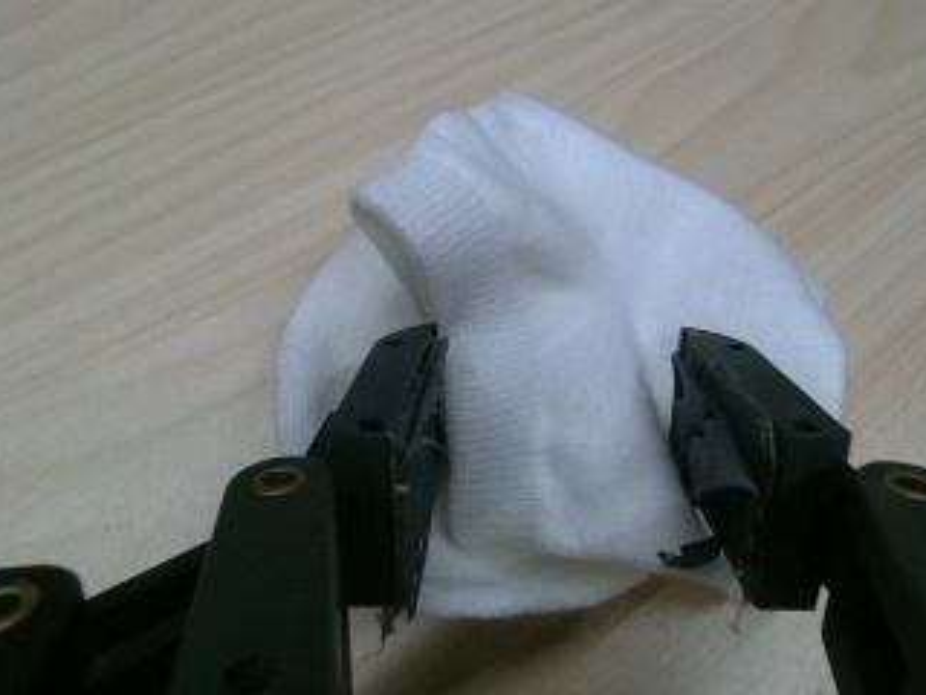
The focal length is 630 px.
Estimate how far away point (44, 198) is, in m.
0.126
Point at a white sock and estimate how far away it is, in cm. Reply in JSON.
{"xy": [559, 250], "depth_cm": 9.3}
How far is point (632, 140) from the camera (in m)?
0.151
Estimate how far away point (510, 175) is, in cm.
9.7
